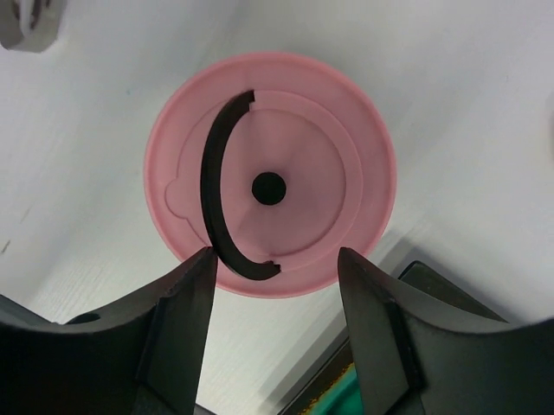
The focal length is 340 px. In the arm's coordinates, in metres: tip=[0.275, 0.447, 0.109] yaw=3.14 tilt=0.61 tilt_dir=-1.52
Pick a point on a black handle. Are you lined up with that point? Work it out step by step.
Black handle: pixel (237, 107)
Spot straight below the gripper: (278, 238)
Error right in the image ~ -0.016 m
Error up in the image ~ 0.063 m
Image right, in the arm's axes = (cos(yaw), sin(yaw)) = (cos(3.14), sin(3.14)) = (-1.000, 0.002)
Image up, in the arm's axes = (-sin(yaw), cos(yaw)) = (-0.002, -1.000)
Move = error right * image right + error up * image up = -0.016 * (-1.000, 0.002) + 0.063 * (-0.002, -1.000) = (0.016, -0.063) m
New position = tip + move = (0.275, 0.447) + (0.016, -0.063) = (0.291, 0.384) m
Distance to move = sqrt(0.016**2 + (-0.063)**2) = 0.065 m
Lined up (within 0.02 m)? 0.065 >= 0.02, so no
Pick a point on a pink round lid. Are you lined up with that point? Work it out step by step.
Pink round lid: pixel (312, 130)
Spot straight below the gripper: (278, 238)
Error right in the image ~ 0.016 m
Error up in the image ~ 0.053 m
Image right, in the arm's axes = (cos(yaw), sin(yaw)) = (cos(3.14), sin(3.14)) = (-1.000, 0.002)
Image up, in the arm's axes = (-sin(yaw), cos(yaw)) = (-0.002, -1.000)
Move = error right * image right + error up * image up = 0.016 * (-1.000, 0.002) + 0.053 * (-0.002, -1.000) = (-0.016, -0.053) m
New position = tip + move = (0.275, 0.447) + (-0.016, -0.053) = (0.259, 0.394) m
Distance to move = sqrt((-0.016)**2 + (-0.053)**2) = 0.055 m
Lined up (within 0.02 m)? 0.055 >= 0.02, so no
